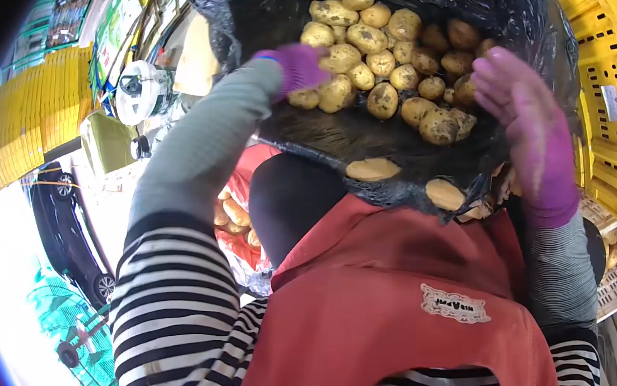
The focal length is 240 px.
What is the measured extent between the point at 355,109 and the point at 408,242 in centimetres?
44.8

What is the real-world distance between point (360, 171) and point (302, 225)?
0.384ft

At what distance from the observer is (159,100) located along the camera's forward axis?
2.537 ft

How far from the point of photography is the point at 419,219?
32.6 centimetres

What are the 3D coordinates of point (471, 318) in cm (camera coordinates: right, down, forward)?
(11.8, 9.2, 12.7)

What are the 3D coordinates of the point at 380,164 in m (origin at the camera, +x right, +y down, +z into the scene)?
(0.099, -0.040, 0.319)

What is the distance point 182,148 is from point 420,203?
28.9cm

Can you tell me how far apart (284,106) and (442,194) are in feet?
1.278

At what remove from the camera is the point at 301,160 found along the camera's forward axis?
1.146 feet

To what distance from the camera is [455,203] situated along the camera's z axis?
27.2cm

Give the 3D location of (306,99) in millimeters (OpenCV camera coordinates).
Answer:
(-9, -204, 491)

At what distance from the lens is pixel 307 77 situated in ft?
0.983

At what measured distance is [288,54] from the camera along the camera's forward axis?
0.273m

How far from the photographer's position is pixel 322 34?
1.603ft

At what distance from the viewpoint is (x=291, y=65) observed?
27.0cm

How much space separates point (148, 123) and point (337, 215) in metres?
1.210

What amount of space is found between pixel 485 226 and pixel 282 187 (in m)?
0.339

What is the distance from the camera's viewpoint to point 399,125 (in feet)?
1.857
